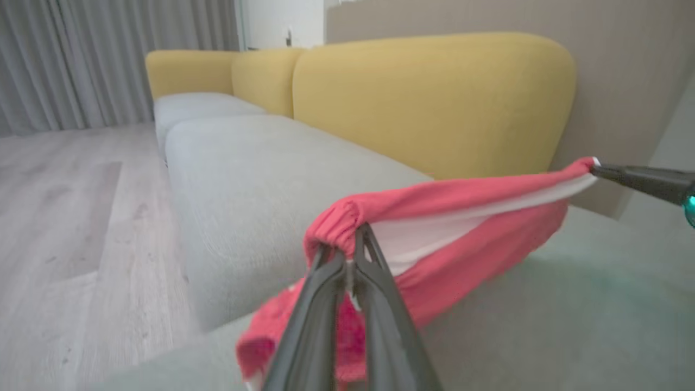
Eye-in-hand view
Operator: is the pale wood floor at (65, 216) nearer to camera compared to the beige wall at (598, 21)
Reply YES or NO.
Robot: NO.
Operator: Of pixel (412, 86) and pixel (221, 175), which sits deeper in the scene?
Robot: pixel (412, 86)
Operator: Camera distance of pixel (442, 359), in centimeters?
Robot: 20.4
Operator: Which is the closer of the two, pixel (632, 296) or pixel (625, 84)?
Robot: pixel (632, 296)
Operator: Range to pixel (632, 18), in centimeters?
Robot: 54.8
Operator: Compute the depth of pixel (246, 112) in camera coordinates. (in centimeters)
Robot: 136.4
